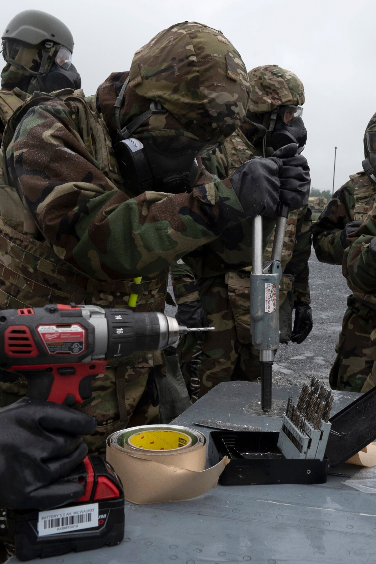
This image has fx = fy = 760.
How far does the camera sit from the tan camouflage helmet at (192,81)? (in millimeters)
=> 1339 mm
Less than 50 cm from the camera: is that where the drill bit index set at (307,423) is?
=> no
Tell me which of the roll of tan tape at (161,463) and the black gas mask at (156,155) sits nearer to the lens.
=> the roll of tan tape
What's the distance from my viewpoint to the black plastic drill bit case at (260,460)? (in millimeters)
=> 1137 mm
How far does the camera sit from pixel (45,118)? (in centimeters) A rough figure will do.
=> 127 cm
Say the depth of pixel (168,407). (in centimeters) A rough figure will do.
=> 159 cm
